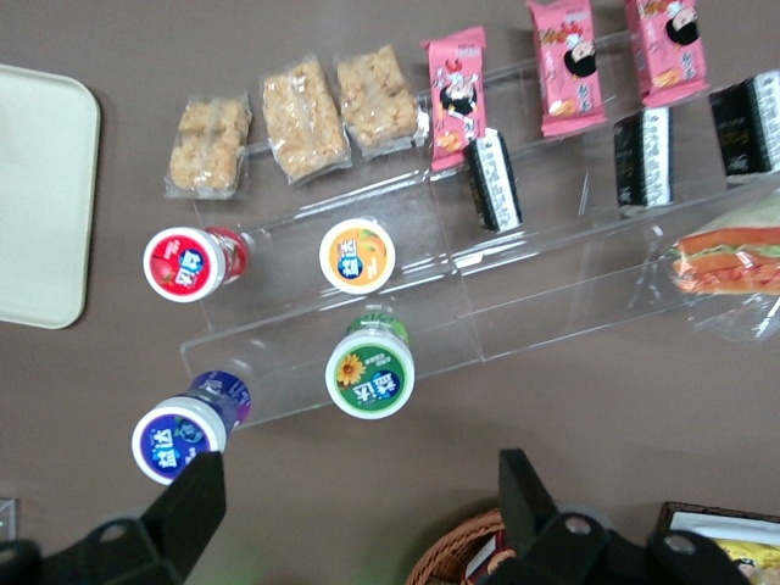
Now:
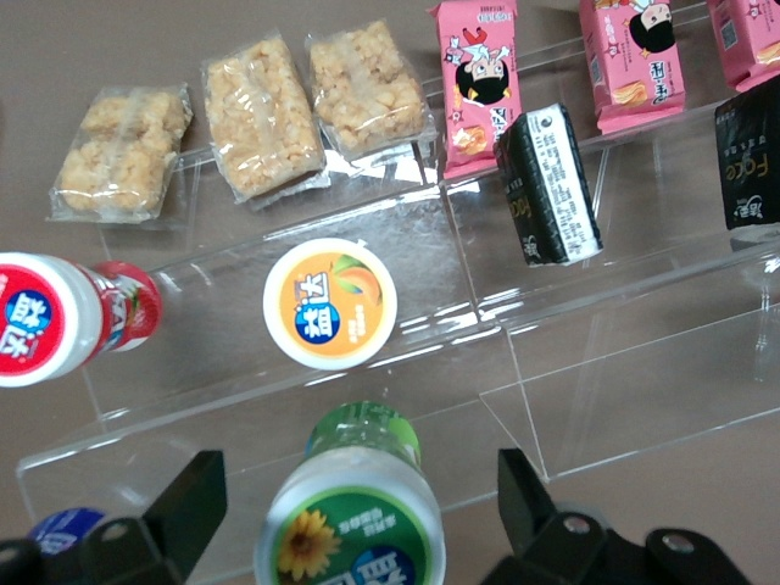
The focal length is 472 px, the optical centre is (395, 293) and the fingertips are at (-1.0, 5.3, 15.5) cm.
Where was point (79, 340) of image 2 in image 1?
[217, 277]
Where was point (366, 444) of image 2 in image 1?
[377, 328]
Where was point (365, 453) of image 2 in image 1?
[376, 331]
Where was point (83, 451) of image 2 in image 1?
[215, 339]
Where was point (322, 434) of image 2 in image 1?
[353, 327]
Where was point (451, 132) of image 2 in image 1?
[436, 136]
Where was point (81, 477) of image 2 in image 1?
[214, 354]
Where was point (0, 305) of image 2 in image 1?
[176, 257]
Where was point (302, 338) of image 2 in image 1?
[342, 276]
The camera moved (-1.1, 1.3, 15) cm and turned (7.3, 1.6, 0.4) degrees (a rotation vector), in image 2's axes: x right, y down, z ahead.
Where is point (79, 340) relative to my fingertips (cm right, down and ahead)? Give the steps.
Match in image 1: (217, 277)
Lens distortion: small
With the camera's turn undone = (217, 277) rotated by (-7.3, -1.6, -0.4) degrees = (201, 339)
Disparity in x = 201 - 79 = 122 px
Pixels from centre = 201 - 395 = -194 px
Depth = (focal length * move right - pixels from centre * move ahead) / disparity = (472 * (-1.1) - (-194) * 15) / 122 = (-519.2 - (-2910)) / 122 = 2390.8 / 122 = 19.6 cm
Right of the camera ~ -13.3 cm
Down from the camera ~ 2.0 cm
Offset = (right, down, depth) - fingertips = (-13.3, 2.0, 19.6) - (-1.0, 5.3, 15.5) = (-12.3, -3.3, 4.1) cm
Between the fingers? no
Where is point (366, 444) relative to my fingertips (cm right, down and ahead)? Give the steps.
Match in image 1: (377, 328)
Lens distortion: small
With the camera's turn undone = (377, 328) rotated by (-7.3, -1.6, -0.4) degrees = (364, 390)
Disparity in y = 390 - 444 = -54 px
Pixels from centre = 390 - 293 = 97 px
Depth = (focal length * move down - pixels from centre * move ahead) / disparity = (472 * 1.3 - 97 * 15) / (-54) = (613.6 - 1455) / (-54) = -841.4 / (-54) = 15.6 cm
Right of the camera = (x - centre x) * depth / focal length = (366 - 395) * 15.6 / 472 = -1.0 cm
Down from the camera = (y - centre y) * depth / focal length = (444 - 293) * 15.6 / 472 = 5.0 cm
Offset = (right, down, depth) - fingertips = (-1.0, 5.0, 15.6) - (-1.0, 5.3, 15.5) = (0.0, -0.3, 0.1) cm
Between the fingers? yes
